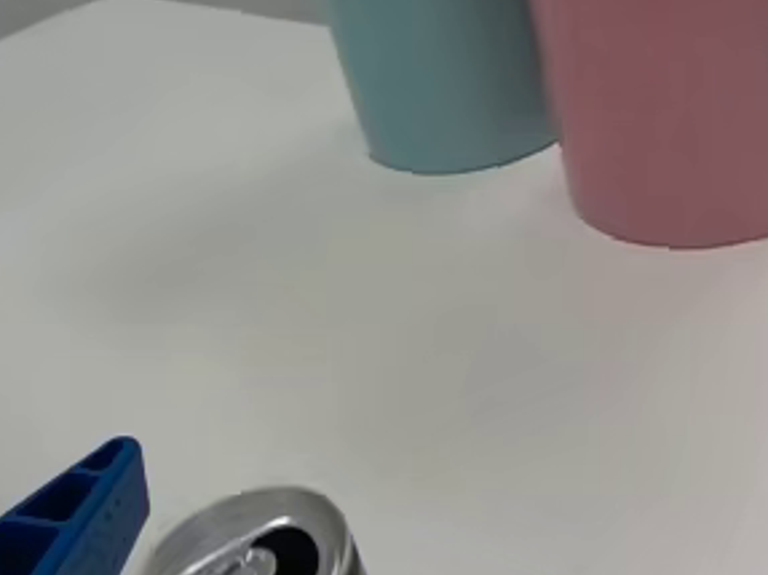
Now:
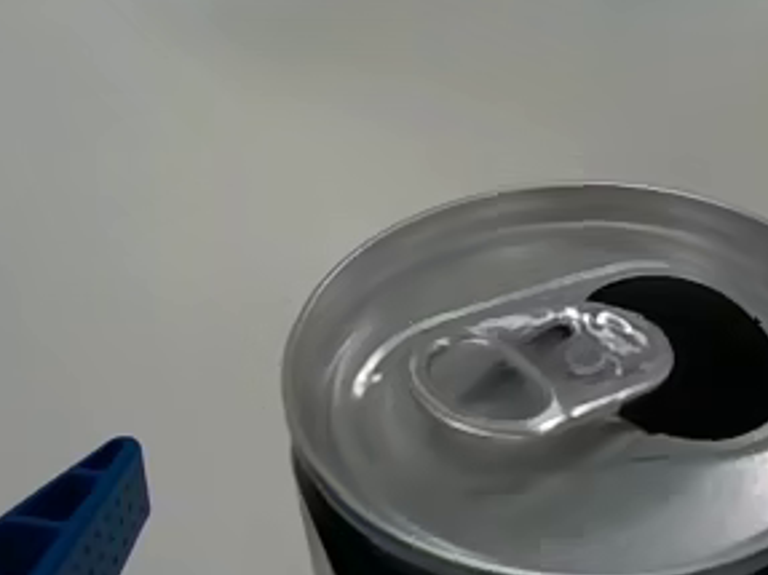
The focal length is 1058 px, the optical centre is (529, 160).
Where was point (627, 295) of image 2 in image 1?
[262, 542]
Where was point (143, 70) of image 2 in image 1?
[34, 360]
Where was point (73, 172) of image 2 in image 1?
[1, 459]
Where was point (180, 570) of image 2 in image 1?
out of view
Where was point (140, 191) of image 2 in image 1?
[52, 463]
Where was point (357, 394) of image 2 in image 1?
out of view
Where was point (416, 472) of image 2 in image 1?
out of view
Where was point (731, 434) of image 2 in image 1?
out of view
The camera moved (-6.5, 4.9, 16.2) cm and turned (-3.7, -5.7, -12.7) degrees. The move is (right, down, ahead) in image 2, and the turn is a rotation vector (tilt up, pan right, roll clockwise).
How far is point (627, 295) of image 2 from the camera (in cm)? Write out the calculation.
Match in image 1: (262, 542)
Lens distortion: small
Corrected for the turn = (262, 542) rotated by (3.7, 5.7, 12.7) degrees = (308, 406)
Parallax in x = 308 − 627 = -319 px
Pixels from centre = 308 − 529 = -221 px
Depth = (focal length × move right − pixels from centre × move ahead) ÷ parallax = (1058 × (-6.5) − (-221) × 16.2) ÷ (-319) = (-6877 − (-3580.2)) ÷ (-319) = -3296.8 ÷ (-319) = 10.3 cm
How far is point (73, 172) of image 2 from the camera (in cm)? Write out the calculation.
Match in image 1: (1, 459)
Lens distortion: too large to triangulate
Estimated depth ≈ 32.9 cm
